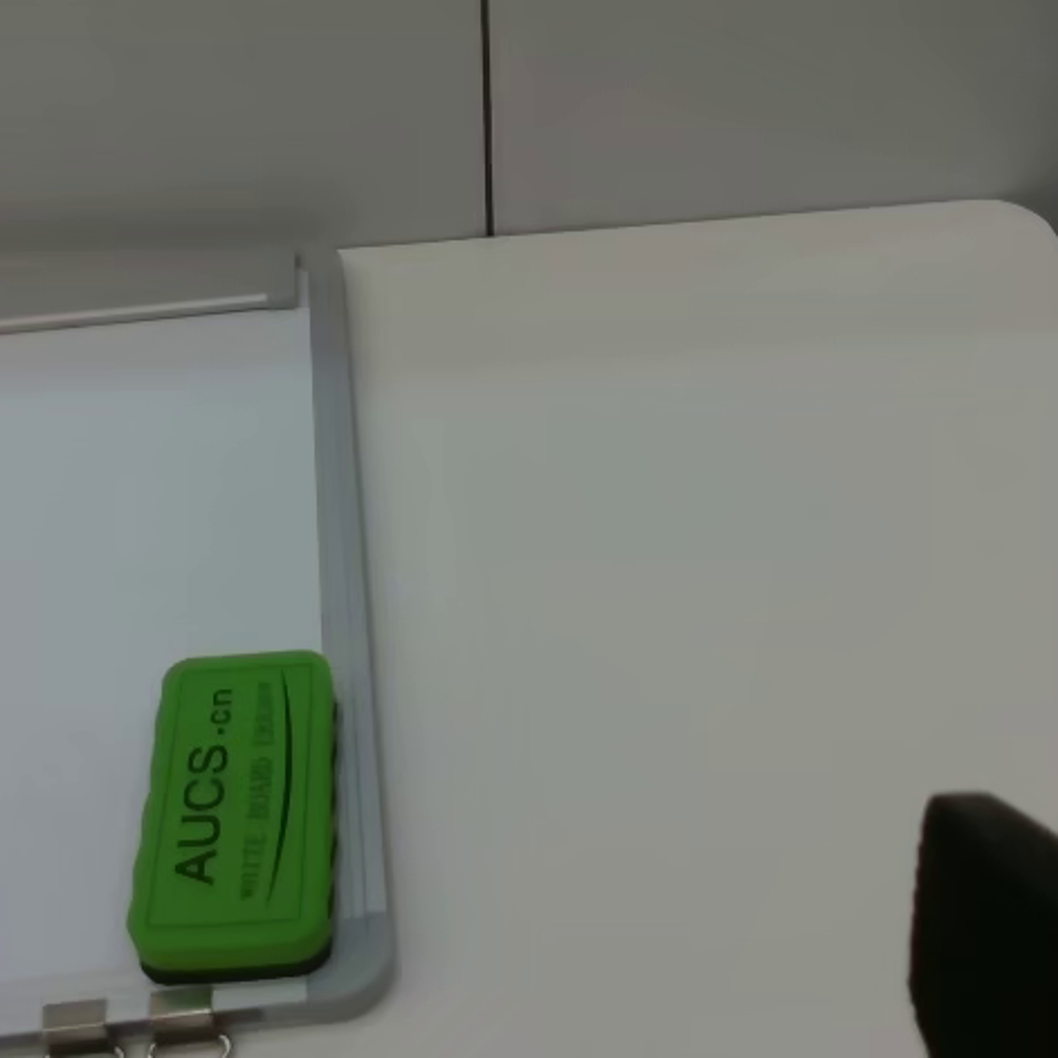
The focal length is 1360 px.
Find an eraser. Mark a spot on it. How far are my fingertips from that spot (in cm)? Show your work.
Where the fingertips would meet: pixel (435, 866), depth ≈ 12.0 cm
Eraser: pixel (239, 814), depth ≈ 41.6 cm
Ahead = object depth - fingertip depth = 41.6 - 12.0 = 29.6 cm
Right of the fingertips ≈ -5.4 cm
Down from the fingertips ≈ 5.8 cm
Total distance = √(ahead² + right² + down²) = √(29.6² + (-5.4)² + 5.8²) = 30.6 cm
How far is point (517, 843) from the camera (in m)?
0.44
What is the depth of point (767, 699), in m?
0.47
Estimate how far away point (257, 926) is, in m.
0.39
